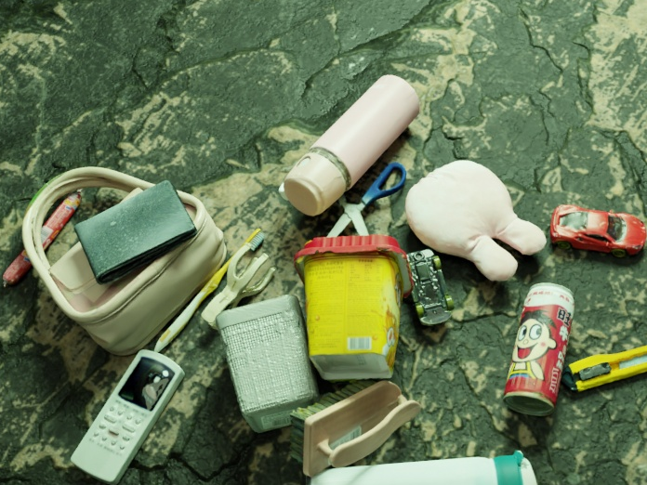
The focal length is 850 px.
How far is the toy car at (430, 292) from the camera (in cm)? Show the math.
Edge pixels: (418, 250), (440, 324)
Actual span across the line of sight ≈ 8.5 cm
Apparent span = √((440 - 418)² + (324 - 250)²) = 77 px
Distance = focal length · actual span / apparent span = 850 · 8.5 / 77 = 93.8 cm
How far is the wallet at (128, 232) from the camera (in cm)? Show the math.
Edge pixels: (86, 258), (186, 208)
Actual span across the line of sight ≈ 12.1 cm
Apparent span = √((186 - 86)² + (258 - 208)²) = 112 px
Distance = focal length · actual span / apparent span = 850 · 12.1 / 112 = 91.8 cm
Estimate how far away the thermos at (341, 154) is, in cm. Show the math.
Edge pixels: (291, 205), (410, 86)
Actual span across the line of sight ≈ 19.9 cm
Apparent span = √((410 - 291)² + (205 - 86)²) = 168 px
Distance = focal length · actual span / apparent span = 850 · 19.9 / 168 = 100.7 cm
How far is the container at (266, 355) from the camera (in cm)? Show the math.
Edge pixels: (254, 302), (286, 426)
Actual span across the line of sight ≈ 13.4 cm
Apparent span = √((286 - 254)² + (426 - 302)²) = 128 px
Distance = focal length · actual span / apparent span = 850 · 13.4 / 128 = 89.0 cm
